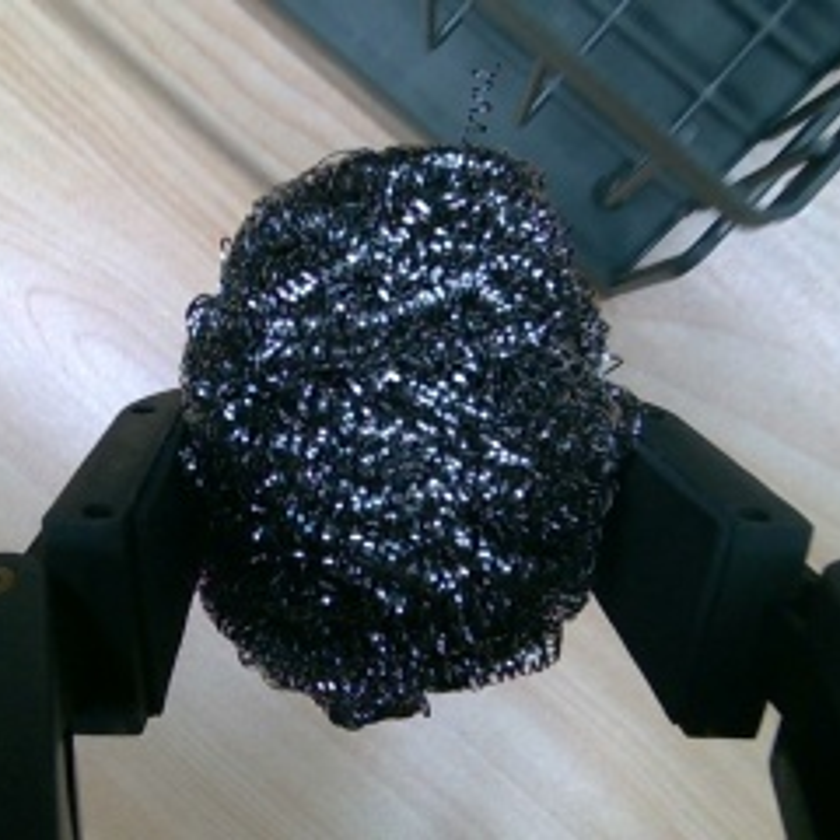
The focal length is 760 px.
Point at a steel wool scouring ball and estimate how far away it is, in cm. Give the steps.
Position in the image: (407, 418)
Edges: (372, 153), (443, 691)
Size in pixels = sqrt((443 - 372)^2 + (691 - 153)^2) = 543 px
True size ≈ 5.3 cm
Distance = focal length * true size / size in pixels = 760 * 5.3 / 543 = 7.4 cm
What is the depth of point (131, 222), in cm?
23.2
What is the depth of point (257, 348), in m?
0.073
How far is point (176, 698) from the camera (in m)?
0.243
